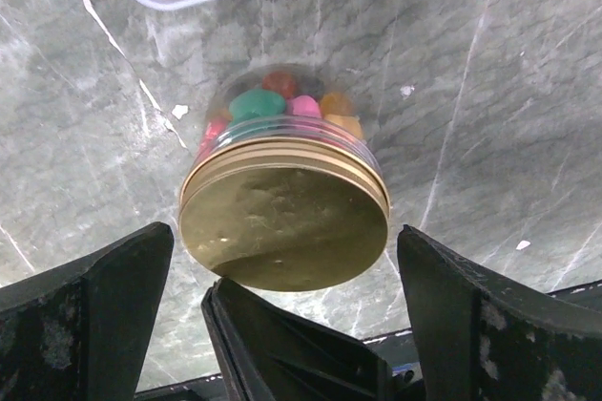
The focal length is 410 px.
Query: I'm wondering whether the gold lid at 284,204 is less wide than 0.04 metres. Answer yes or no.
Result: No.
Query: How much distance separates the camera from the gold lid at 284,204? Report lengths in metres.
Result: 0.145
